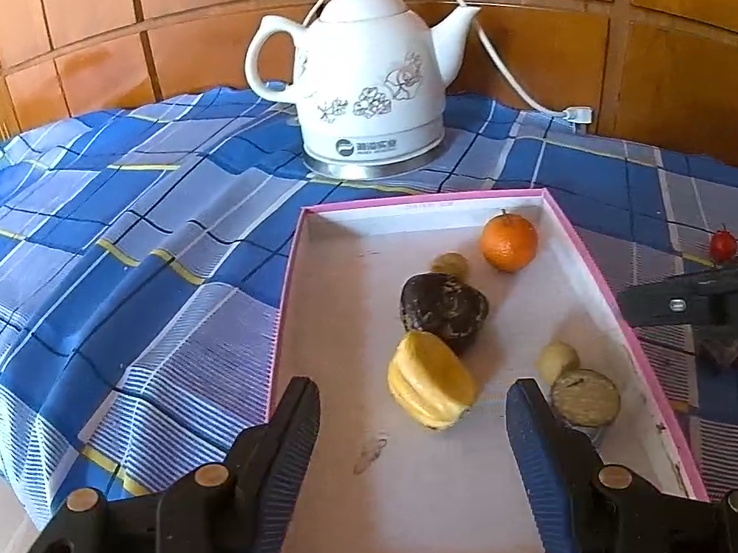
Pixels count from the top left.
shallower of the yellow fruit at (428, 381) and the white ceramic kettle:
The yellow fruit.
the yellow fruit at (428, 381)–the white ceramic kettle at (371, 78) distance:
27.1 cm.
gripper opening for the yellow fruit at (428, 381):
4.3 cm.
